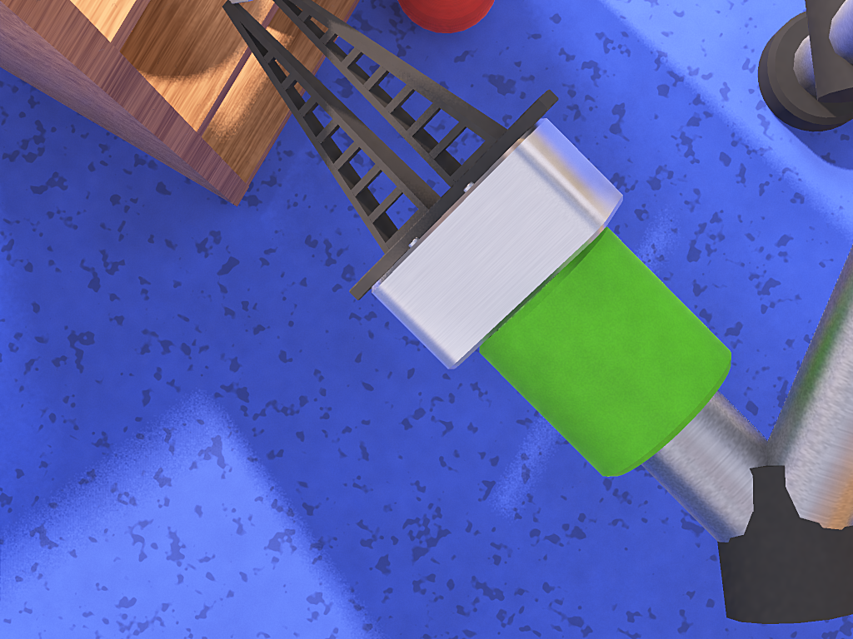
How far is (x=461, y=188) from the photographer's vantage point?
58.3cm

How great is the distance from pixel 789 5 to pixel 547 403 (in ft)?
1.616

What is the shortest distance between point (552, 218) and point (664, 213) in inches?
16.36

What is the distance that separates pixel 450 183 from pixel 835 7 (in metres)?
0.362

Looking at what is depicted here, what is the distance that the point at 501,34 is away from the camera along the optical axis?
96.1cm

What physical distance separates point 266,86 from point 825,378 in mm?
497

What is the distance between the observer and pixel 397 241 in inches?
23.58

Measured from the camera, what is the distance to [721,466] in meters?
0.580

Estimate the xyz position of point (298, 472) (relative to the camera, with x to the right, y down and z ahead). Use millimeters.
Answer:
(-85, 101, 950)

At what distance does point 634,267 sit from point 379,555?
426 mm

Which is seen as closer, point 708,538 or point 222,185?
point 222,185

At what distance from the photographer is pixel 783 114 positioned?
0.941m

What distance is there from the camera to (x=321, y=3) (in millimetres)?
946

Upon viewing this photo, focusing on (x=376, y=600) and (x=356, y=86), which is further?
(x=376, y=600)

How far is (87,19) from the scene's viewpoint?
498 millimetres

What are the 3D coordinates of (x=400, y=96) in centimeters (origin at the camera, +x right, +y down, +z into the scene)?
(-1.1, -9.1, 58.1)

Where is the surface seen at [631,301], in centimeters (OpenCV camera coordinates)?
(8.1, -0.7, 56.7)

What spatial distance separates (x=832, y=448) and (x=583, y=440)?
98 millimetres

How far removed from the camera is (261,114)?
0.943 m

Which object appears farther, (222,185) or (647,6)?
(647,6)

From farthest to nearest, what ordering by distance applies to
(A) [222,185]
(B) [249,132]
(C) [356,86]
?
1. (B) [249,132]
2. (A) [222,185]
3. (C) [356,86]

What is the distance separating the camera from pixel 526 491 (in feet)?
3.117

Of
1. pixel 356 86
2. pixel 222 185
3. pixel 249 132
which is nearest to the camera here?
pixel 356 86
